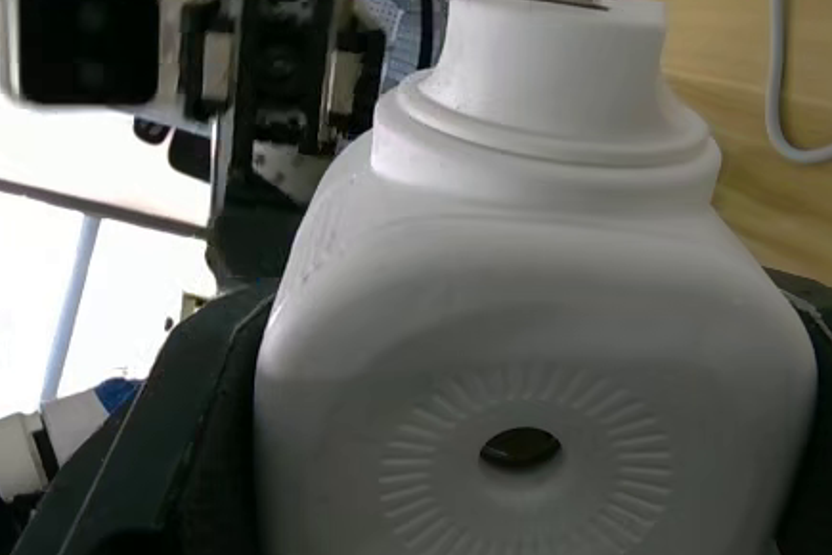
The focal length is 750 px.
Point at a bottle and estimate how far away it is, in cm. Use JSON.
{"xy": [536, 379], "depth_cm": 7.1}
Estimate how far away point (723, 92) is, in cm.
46.9
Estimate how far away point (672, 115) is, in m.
0.07
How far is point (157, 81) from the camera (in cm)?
23.5
